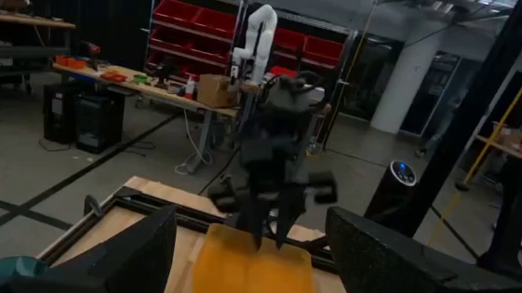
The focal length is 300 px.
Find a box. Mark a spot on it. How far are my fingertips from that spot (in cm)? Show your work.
Where the fingertips would meet: pixel (257, 223), depth ≈ 11.0 cm
Box: pixel (215, 97), depth ≈ 280.8 cm
Forward = object depth - fingertip depth = 280.8 - 11.0 = 269.8 cm
Right of the fingertips ≈ -13.8 cm
Down from the fingertips ≈ -70.0 cm
Total distance = sqrt(forward^2 + right^2 + down^2) = sqrt(269.8^2 + (-13.8)^2 + (-70.0)^2) = 279.1 cm
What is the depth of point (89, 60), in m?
3.26
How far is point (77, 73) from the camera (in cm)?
300.1
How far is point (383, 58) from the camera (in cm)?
521.0
